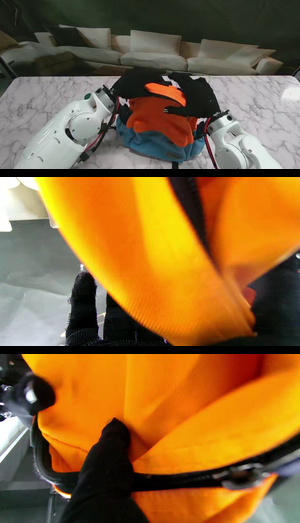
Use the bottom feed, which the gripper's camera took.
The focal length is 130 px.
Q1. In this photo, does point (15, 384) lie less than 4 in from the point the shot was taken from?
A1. no

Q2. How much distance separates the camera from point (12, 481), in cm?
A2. 205.3 cm

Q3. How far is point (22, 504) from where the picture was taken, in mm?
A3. 1997 mm

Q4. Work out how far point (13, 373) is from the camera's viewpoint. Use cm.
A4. 14.9 cm

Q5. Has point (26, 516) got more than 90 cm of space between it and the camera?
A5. yes

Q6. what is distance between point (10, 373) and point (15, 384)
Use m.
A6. 0.012 m

